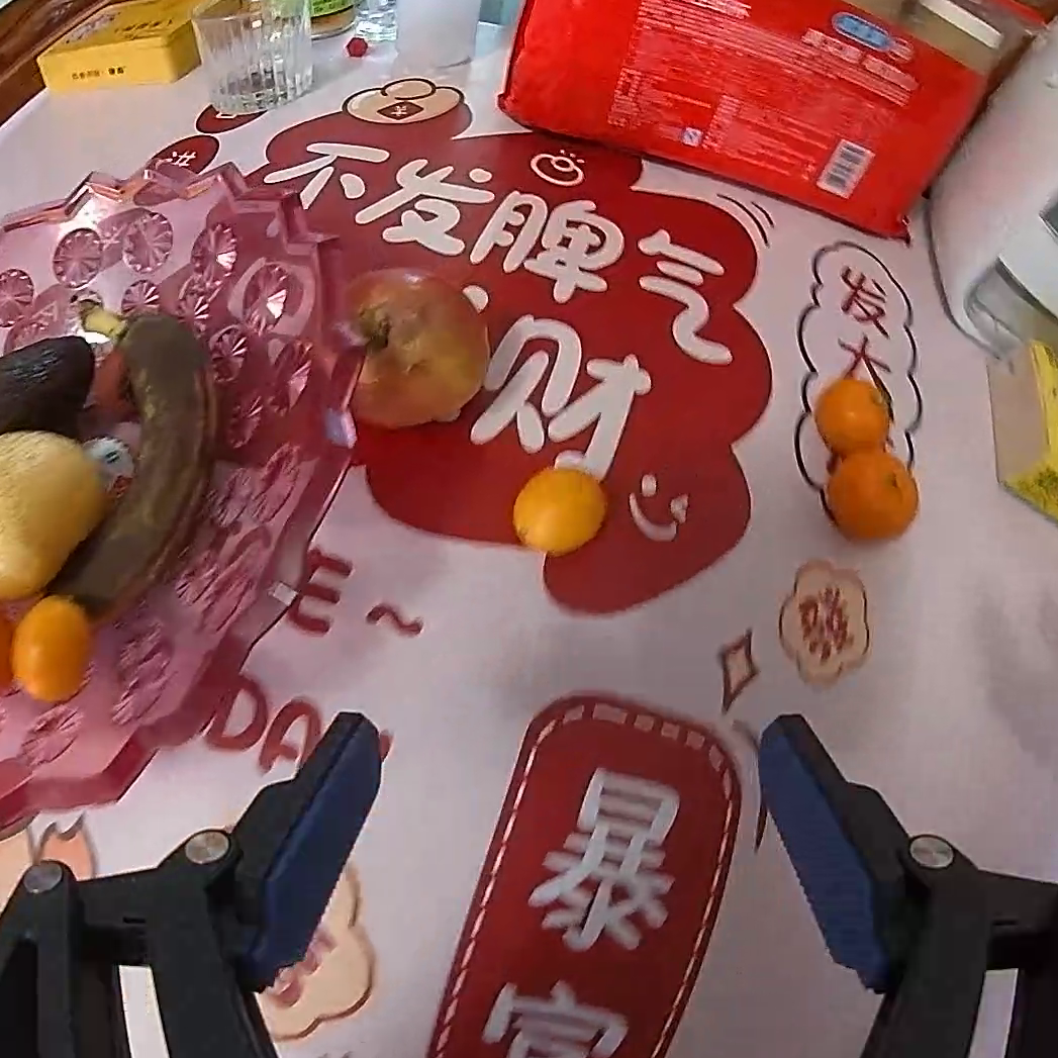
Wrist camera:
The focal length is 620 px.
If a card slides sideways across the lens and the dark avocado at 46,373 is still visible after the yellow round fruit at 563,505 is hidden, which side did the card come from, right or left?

right

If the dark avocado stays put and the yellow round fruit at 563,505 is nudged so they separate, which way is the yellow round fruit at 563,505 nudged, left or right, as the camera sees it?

right

